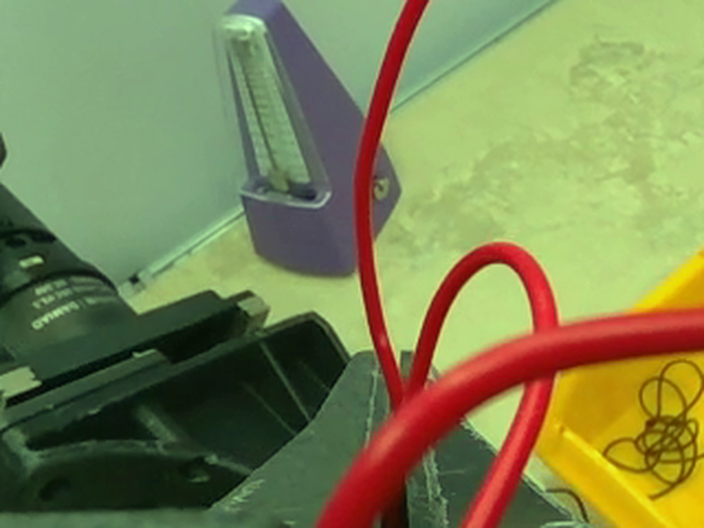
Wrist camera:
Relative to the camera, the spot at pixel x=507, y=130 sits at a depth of seventy-two centimetres.
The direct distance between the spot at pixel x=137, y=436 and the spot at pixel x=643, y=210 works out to fifty centimetres.
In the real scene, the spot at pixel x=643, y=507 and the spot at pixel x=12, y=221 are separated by thirty-four centimetres, point to point.
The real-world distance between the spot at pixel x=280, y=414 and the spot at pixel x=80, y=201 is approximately fifty-four centimetres.
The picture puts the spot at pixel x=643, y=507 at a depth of forty-four centimetres.
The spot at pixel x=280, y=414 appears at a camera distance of twenty-four centimetres.
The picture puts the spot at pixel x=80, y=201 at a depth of seventy-three centimetres.
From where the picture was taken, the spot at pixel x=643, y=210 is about sixty-three centimetres away.
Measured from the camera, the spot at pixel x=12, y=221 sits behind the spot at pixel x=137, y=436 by six centimetres.
